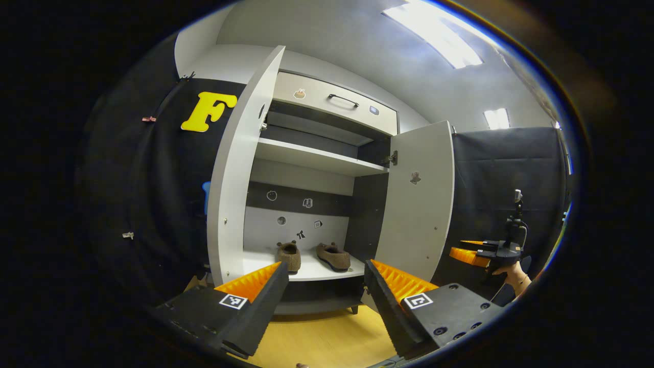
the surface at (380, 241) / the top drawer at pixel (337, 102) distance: 58.8 centimeters
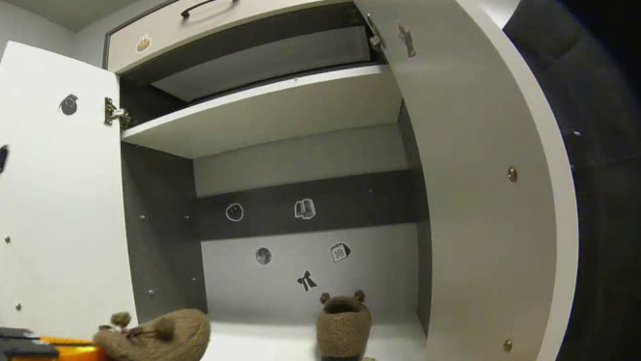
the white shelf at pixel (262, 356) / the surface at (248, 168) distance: 47.4 centimeters
